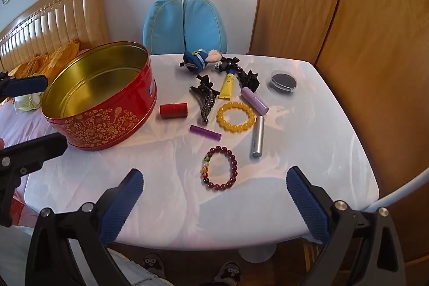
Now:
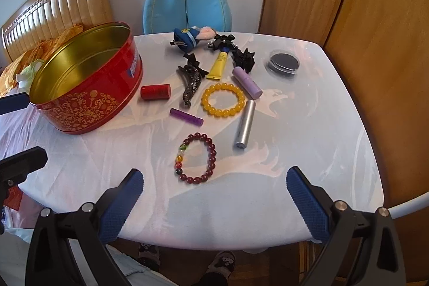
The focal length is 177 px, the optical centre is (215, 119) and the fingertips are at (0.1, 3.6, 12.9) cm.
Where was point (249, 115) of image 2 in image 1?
[260, 129]
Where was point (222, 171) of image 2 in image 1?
[244, 177]
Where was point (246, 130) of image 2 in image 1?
[260, 142]
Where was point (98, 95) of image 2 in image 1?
[122, 112]
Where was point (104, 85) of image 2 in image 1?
[126, 102]
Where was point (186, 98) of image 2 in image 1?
[204, 115]
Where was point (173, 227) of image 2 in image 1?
[206, 230]
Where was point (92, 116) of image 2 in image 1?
[114, 132]
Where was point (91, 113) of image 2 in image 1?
[113, 129]
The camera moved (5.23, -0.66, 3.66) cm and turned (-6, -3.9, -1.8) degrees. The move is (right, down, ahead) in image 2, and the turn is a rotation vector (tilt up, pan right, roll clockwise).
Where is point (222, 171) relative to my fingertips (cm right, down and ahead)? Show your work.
Match in image 1: (244, 177)
Lens distortion: small
Corrected for the turn = (244, 177) rotated by (6, 3.9, 1.8) degrees = (254, 159)
Shift in x = 254 − 222 = 32 px
Pixels from centre = 254 − 215 = 39 px
Depth = (focal length × move right − pixels from centre × move ahead) / shift = (177 × 5.23 − 39 × 3.66) / 32 = (925.71 − 142.74) / 32 = 782.97 / 32 = 24.5 cm
Right of the camera ≈ 1.0 cm
Down from the camera ≈ 7.4 cm
Offset = (right, down, depth) − fingertips = (1.0, 7.4, 24.5) − (0.1, 3.6, 12.9) = (0.9, 3.8, 11.6) cm
Would the fingertips close on that exact spot? no
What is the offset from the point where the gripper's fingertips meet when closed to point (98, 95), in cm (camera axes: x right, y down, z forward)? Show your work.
Match in image 1: (122, 112)
Lens distortion: too large to triangulate
Estimated depth ≈ 23.9 cm
Right of the camera ≈ -19.0 cm
Down from the camera ≈ -3.9 cm
Offset = (right, down, depth) − fingertips = (-19.0, -3.9, 23.9) − (0.1, 3.6, 12.9) = (-19.1, -7.5, 11.0) cm
Would the fingertips close on that exact spot? no
